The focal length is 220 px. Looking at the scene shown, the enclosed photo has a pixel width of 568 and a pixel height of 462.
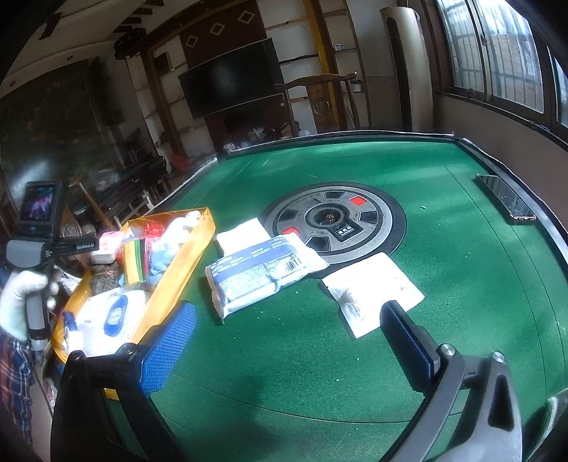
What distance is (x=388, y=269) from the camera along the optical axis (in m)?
0.211

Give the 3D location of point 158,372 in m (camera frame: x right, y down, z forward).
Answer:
(-0.050, 0.052, 0.064)

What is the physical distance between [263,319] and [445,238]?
0.240 m

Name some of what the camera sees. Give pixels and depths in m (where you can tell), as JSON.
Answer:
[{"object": "round grey hub", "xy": [333, 221], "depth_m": 0.301}, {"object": "flat white pouch", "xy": [372, 294], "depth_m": 0.192}, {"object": "yellow tray", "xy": [184, 256], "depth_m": 0.270}, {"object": "black phone", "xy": [503, 197]}, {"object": "blue-and-white wipes pack", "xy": [263, 274], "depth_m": 0.223}, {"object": "white pack", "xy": [241, 236], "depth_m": 0.312}]

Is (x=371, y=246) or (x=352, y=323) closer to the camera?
(x=352, y=323)

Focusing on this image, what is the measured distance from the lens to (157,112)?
2.242m

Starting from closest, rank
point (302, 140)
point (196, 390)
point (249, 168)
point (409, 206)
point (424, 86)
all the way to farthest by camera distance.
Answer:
1. point (196, 390)
2. point (409, 206)
3. point (249, 168)
4. point (302, 140)
5. point (424, 86)

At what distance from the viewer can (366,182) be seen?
37.0 cm

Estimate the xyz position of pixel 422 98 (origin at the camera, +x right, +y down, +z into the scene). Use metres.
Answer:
(1.208, -1.253, 1.325)

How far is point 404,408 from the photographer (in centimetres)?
10.8

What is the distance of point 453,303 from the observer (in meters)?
0.159

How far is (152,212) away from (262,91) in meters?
2.106

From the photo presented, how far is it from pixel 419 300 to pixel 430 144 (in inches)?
20.84

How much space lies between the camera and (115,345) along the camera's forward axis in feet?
0.571

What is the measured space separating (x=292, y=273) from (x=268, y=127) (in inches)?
96.31

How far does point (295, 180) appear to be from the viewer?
0.436 metres

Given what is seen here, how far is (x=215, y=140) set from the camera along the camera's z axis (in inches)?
98.02

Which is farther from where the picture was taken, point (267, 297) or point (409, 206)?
point (409, 206)
